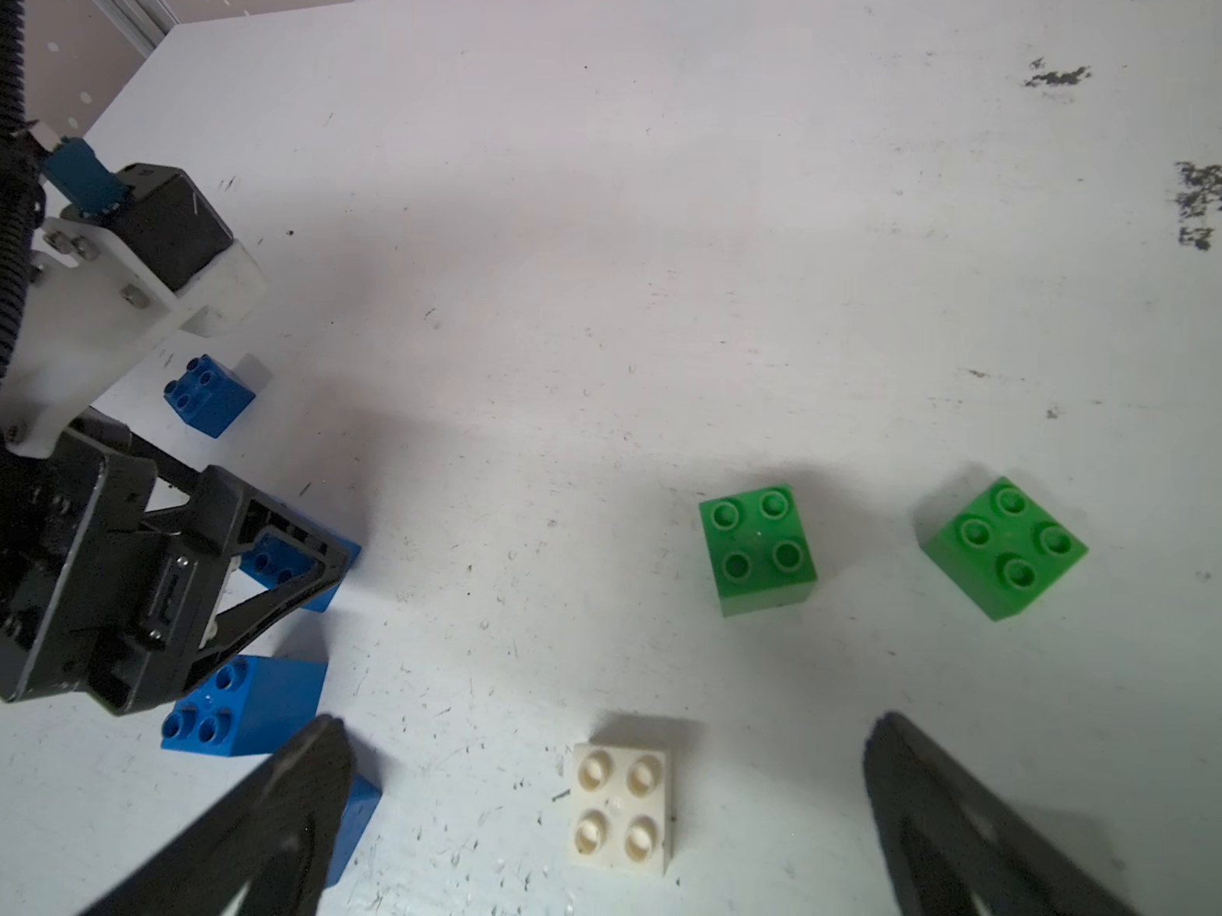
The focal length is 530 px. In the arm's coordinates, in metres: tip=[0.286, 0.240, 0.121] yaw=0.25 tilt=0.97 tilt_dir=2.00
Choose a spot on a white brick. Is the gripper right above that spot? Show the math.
White brick: at (620, 806)
Going straight down, the gripper lands at: (685, 739)
Error right in the picture ≈ -0.020 m
Error up in the picture ≈ -0.018 m
Picture right, in the arm's axes = (cos(yaw), sin(yaw)) = (cos(0.25), sin(0.25)) = (0.969, 0.247)
Picture up, in the arm's axes = (-sin(yaw), cos(yaw)) = (-0.247, 0.969)
Move = error right × picture right + error up × picture up = -0.020 × (0.969, 0.247) + (-0.018) × (-0.247, 0.969) = (-0.015, -0.022) m
New position = tip + move = (0.286, 0.240) + (-0.015, -0.022) = (0.271, 0.218) m
Distance to move = √((-0.015)² + (-0.022)²) = 0.027 m
Lined up (within 0.02 m)? 0.027 ≥ 0.02, so no
